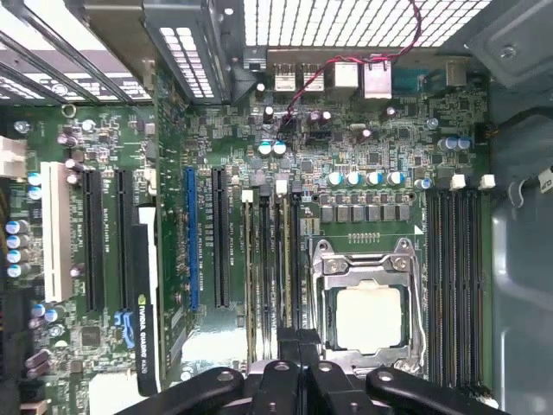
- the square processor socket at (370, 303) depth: 8.8 in
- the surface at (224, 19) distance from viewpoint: 6.3 in
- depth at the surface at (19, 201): 8.5 in
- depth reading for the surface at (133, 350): 8.8 in
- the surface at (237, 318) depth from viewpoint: 8.9 in
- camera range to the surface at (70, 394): 8.7 in
